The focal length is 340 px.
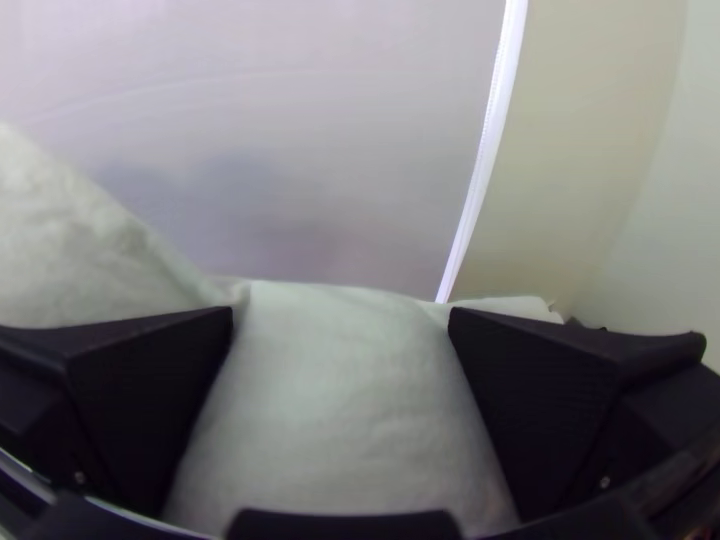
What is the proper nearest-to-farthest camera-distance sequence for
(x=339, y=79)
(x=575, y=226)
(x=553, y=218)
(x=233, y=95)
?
1. (x=233, y=95)
2. (x=339, y=79)
3. (x=553, y=218)
4. (x=575, y=226)

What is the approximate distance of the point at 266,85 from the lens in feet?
0.876

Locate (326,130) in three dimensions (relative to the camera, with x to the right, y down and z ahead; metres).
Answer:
(-0.033, -0.138, 0.321)

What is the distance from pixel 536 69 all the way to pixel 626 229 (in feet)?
2.333

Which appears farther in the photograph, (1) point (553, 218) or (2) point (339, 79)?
(1) point (553, 218)

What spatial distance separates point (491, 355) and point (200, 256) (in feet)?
1.121

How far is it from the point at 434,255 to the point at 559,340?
1.545 feet

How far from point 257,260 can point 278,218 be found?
0.197ft

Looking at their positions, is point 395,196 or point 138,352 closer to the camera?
point 138,352

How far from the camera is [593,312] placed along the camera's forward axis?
920 mm

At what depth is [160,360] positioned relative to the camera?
66 mm

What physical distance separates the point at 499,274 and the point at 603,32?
0.506 m

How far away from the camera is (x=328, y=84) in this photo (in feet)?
0.953

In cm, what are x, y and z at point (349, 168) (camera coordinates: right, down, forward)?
(-1.1, -11.0, 36.2)

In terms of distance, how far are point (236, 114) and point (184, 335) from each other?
26.1 centimetres

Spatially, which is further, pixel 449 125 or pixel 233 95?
pixel 449 125

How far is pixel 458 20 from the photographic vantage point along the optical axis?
29.0cm

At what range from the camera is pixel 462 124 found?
0.386m

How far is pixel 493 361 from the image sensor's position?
0.274 ft

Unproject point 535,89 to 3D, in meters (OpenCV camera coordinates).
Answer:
(0.251, -0.244, 0.387)

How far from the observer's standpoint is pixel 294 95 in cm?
28.4

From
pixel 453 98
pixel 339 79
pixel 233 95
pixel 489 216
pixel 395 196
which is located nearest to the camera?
pixel 233 95

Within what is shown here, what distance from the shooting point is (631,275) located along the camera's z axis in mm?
789
